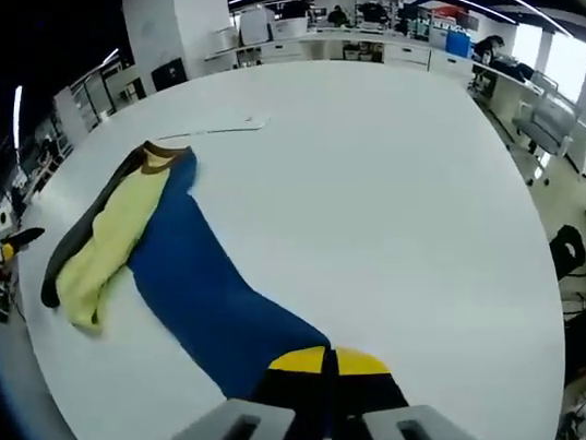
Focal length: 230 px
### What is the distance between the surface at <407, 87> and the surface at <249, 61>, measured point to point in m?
2.834

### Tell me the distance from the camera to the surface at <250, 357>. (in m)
0.132

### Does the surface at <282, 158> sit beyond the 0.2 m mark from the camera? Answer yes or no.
Yes.

